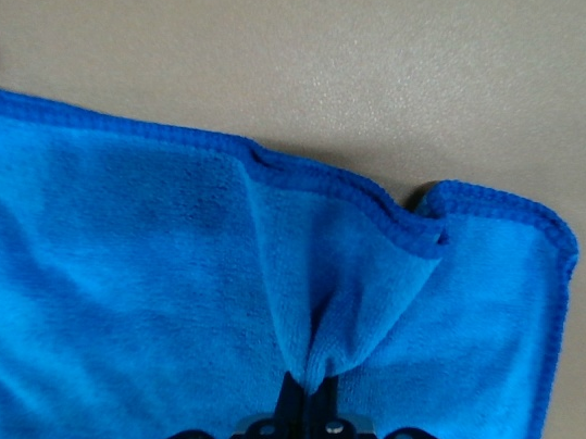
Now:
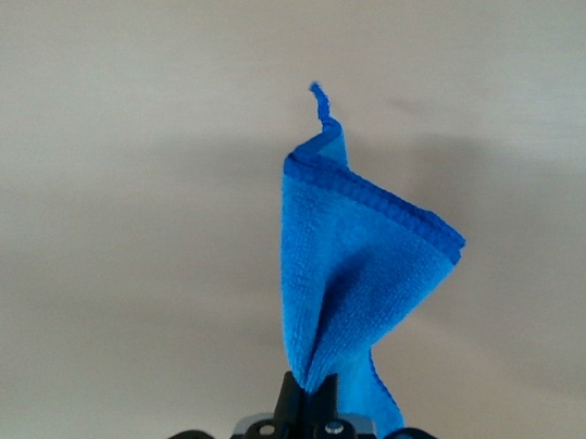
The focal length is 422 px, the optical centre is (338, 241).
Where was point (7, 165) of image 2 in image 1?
out of view
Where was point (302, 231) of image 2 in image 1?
moved
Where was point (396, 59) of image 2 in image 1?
out of view
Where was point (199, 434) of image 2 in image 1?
on the gripper
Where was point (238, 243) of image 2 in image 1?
out of view
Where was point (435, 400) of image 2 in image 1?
out of view
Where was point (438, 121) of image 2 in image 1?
out of view
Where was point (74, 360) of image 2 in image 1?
out of view
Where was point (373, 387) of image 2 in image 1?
moved
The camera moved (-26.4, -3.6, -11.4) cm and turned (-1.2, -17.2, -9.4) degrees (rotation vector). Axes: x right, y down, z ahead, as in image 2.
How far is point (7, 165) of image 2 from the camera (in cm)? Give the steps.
In image 1: out of view, so can't triangulate
Estimated depth: about 43.3 cm
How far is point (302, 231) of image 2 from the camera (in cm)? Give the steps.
In image 1: it moved, so can't triangulate
Estimated depth: about 13.9 cm
